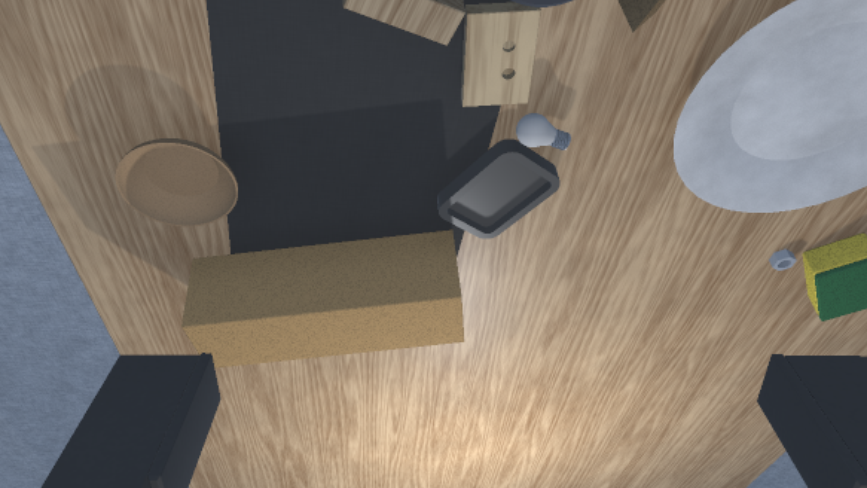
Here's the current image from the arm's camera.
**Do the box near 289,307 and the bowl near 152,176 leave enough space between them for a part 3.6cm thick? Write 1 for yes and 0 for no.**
1

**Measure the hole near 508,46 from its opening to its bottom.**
0.3cm

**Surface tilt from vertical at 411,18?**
90 deg

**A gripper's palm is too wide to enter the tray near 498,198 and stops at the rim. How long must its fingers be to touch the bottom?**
0.8cm

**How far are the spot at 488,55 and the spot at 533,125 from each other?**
6.7cm

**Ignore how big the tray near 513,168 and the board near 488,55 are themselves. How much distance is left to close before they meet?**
4.2cm

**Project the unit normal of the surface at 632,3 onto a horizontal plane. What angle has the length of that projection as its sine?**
90 deg

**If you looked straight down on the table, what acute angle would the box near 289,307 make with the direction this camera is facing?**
90 deg

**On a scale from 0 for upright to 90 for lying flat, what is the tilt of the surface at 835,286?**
90 deg

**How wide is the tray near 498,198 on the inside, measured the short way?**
5.2cm

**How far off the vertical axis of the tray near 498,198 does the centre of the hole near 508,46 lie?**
14.2cm

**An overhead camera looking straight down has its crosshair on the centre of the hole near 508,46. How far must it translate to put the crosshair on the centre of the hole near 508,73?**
2.2cm

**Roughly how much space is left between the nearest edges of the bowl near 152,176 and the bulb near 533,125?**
21.5cm

